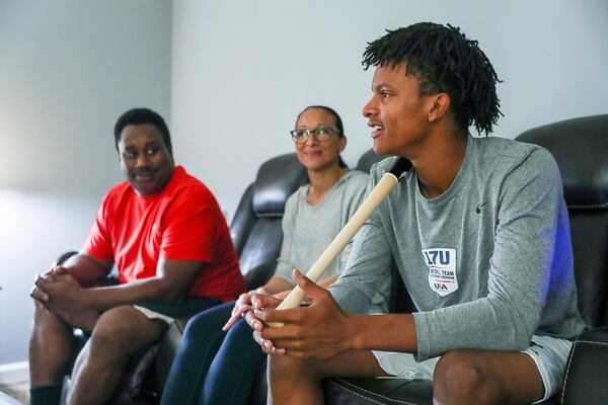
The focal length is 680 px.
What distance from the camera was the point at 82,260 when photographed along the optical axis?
252 cm

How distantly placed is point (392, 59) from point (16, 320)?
2793 millimetres

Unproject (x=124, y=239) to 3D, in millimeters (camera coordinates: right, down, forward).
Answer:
(-659, 136, 2504)

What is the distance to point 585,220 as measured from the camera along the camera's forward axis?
66.1 inches

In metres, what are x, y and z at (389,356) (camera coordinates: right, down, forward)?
(0.18, 0.32, 1.41)

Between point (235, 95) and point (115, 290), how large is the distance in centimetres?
165

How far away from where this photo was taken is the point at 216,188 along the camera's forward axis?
3740 mm

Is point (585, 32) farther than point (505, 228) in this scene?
Yes

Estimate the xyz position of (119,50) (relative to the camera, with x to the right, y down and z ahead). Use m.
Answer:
(-1.05, -0.86, 3.87)

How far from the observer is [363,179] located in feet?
7.20

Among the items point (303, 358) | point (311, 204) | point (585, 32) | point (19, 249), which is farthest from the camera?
point (19, 249)

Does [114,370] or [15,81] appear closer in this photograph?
[114,370]

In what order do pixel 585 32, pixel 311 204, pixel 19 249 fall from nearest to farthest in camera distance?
pixel 585 32 → pixel 311 204 → pixel 19 249

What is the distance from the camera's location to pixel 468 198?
53.2 inches

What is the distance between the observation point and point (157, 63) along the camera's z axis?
404 centimetres

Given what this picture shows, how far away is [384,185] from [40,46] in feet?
9.25

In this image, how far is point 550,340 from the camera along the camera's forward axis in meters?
1.32

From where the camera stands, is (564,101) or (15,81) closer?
(564,101)

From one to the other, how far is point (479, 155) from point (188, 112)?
2.84 m

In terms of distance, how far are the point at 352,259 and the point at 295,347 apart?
0.45m

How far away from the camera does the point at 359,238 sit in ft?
5.19

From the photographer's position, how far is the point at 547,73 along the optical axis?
6.77 feet

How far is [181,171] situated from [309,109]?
0.51m
